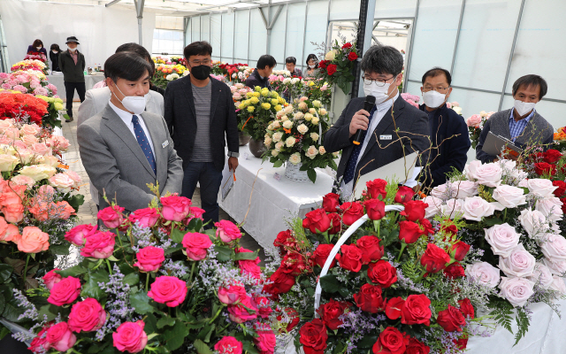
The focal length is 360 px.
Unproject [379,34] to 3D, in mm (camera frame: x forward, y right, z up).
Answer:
(12586, 3428, 5056)

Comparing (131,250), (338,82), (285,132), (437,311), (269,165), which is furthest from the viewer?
(338,82)

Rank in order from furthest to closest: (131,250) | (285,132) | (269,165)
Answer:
(269,165) → (285,132) → (131,250)

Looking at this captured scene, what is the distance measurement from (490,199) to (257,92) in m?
2.30

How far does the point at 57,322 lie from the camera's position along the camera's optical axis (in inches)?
27.6

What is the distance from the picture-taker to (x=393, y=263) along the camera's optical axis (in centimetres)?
96

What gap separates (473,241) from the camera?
128 centimetres

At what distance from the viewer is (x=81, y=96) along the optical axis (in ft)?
27.8

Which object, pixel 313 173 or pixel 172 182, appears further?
pixel 313 173

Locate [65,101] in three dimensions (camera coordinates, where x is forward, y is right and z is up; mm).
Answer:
(10930, -6701, 2324)

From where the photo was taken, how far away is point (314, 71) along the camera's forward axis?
5.28 metres

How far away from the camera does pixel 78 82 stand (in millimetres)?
8438

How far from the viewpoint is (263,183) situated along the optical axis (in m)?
2.81

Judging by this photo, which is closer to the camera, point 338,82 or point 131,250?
point 131,250

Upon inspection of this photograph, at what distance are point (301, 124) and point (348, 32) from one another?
25.7 feet

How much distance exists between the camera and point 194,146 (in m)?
2.61

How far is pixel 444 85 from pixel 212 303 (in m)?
2.19

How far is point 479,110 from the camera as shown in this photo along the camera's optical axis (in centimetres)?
571

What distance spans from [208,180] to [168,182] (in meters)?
0.93

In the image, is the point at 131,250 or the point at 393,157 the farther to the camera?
the point at 393,157

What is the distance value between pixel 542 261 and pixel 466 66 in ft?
17.5

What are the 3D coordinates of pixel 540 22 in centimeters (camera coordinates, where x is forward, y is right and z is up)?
(477, 346, 207)

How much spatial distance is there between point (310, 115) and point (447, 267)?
1.72 m
